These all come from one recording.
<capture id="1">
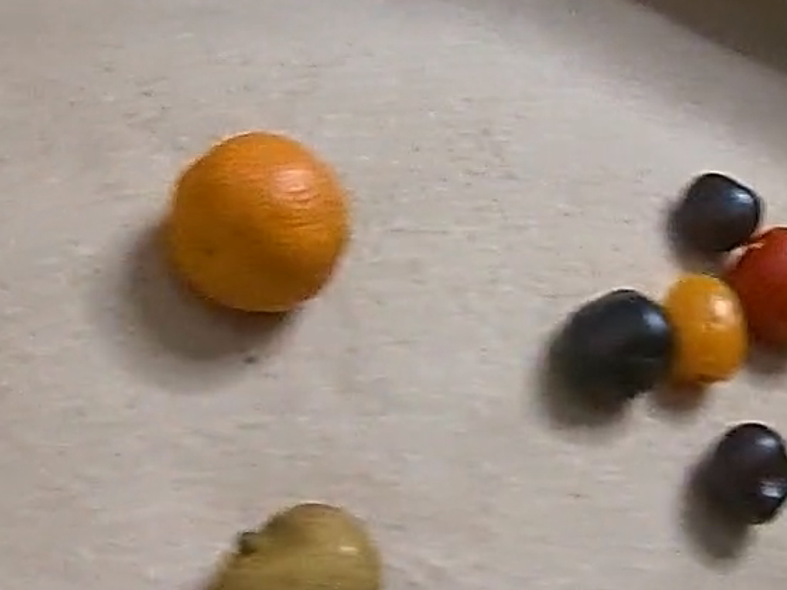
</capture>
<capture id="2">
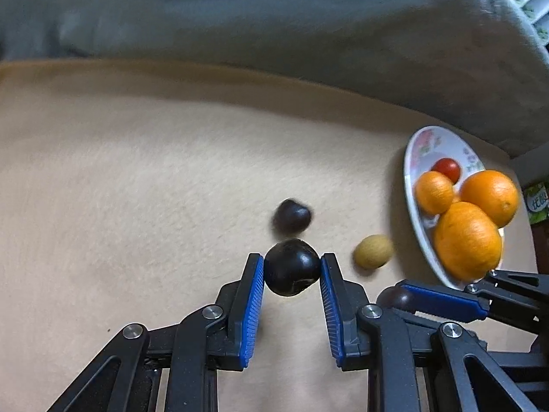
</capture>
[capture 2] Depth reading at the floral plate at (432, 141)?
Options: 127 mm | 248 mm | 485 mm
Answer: 248 mm
